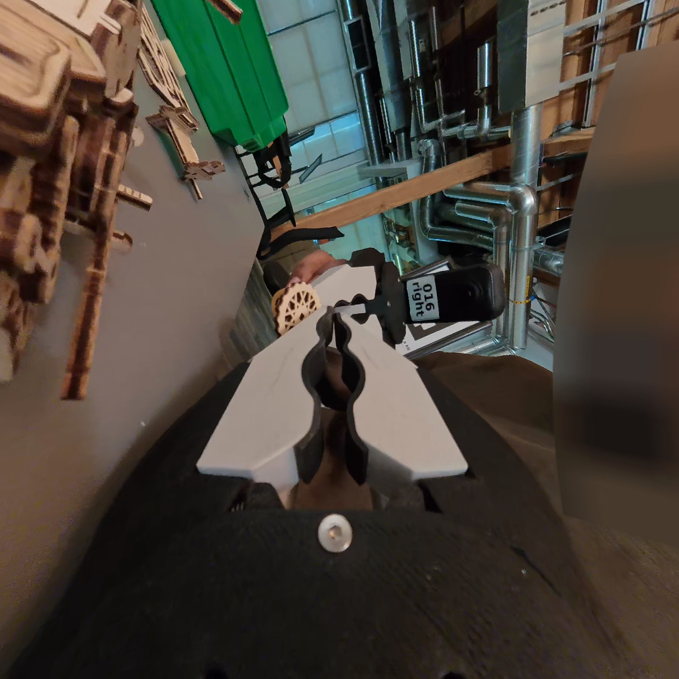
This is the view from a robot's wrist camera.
Q1. Tell me the distance between the camera and the point at 401,191. Roughly is fine. Answer in a sentence.
A1. The depth is 107 inches.

Q2. Give me the range from the camera to the point at 456,458. Roughly is fine. Answer in a sentence.
A2. Its depth is about 3 inches.

Q3. From where this photo was taken, how far away is the point at 438,374? Roughly is fine. Tell me briefly.
A3. Somewhere near 14 inches.

Q4. If I'm looking through this camera, how far away is the point at 555,98? Roughly is fine. Tell me briefly.
A4. Looks like 100 inches.

